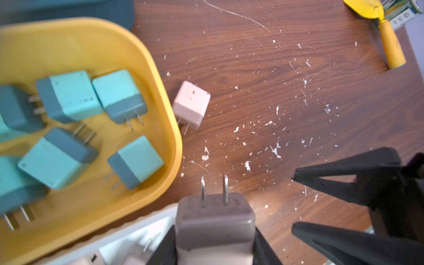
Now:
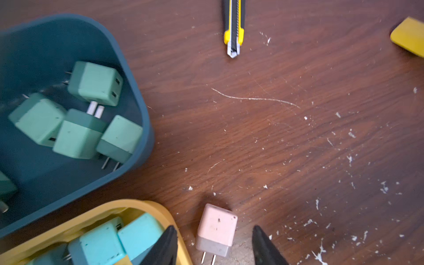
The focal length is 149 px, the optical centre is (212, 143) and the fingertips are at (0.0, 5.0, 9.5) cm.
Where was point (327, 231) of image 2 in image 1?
[283, 132]
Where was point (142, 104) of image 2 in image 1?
out of view
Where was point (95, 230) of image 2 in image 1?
[68, 74]
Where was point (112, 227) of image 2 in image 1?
[86, 75]
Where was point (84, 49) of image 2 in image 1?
out of view
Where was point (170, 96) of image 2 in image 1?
out of view
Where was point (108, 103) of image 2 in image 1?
out of view
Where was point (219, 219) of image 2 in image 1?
[193, 91]
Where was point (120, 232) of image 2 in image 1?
[95, 80]
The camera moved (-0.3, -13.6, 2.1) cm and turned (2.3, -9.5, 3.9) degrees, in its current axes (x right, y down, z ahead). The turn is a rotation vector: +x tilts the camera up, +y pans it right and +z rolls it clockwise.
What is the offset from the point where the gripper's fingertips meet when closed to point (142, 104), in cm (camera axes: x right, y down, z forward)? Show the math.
In image 1: out of view, so can't triangulate
Depth by eye ≈ 14.3 cm
Right of the camera ≈ -6.7 cm
Down from the camera ≈ -3.5 cm
From the fingertips = (right, down, depth) − fingertips = (-6.7, -3.5, 14.3) − (0.0, 5.0, 9.5) = (-6.7, -8.5, 4.8) cm
Is that point where the fingertips would close? no
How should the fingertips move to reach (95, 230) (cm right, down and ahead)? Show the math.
In image 1: (68, 74)
Lens distortion: small
With the camera's turn undone = (68, 74) rotated by (-2.3, 9.5, -3.9) degrees = (108, 97)
Parallax in y = 97 − 230 = -133 px
Pixels from centre = 97 − 143 = -46 px
Depth = (focal length × move down − pixels from centre × move ahead) ÷ parallax = (149 × (-13.6) − (-46) × 2.1) ÷ (-133) = (-2026.4 − (-96.6)) ÷ (-133) = -1929.8 ÷ (-133) = 14.5 cm
Right of the camera ≈ -11.4 cm
Down from the camera ≈ 7.9 cm
From the fingertips = (right, down, depth) − fingertips = (-11.4, 7.9, 14.5) − (0.0, 5.0, 9.5) = (-11.4, 2.9, 5.0) cm
Is that point where the fingertips would close? no
